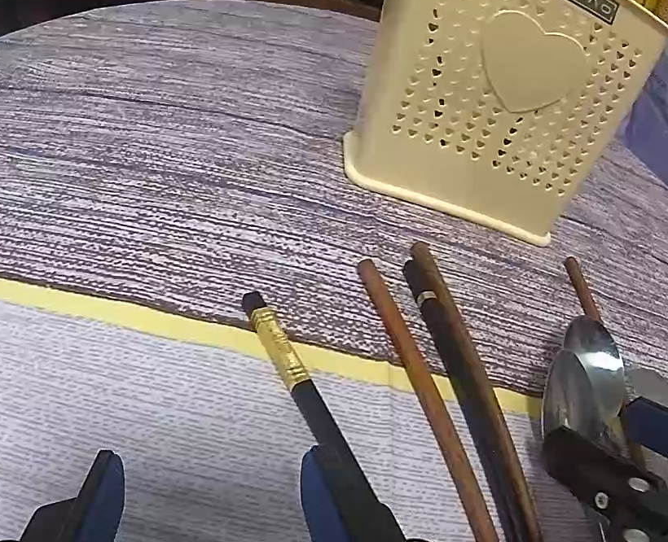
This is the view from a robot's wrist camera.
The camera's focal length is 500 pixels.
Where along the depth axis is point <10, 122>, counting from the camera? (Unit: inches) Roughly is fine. 9 in.
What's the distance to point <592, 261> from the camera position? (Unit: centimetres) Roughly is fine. 30 cm.
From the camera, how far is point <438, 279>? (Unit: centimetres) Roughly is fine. 22 cm.
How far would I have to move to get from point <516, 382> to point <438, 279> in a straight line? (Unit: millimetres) 56 mm.
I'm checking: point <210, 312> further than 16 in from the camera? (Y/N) N.
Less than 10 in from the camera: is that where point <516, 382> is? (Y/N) Y.
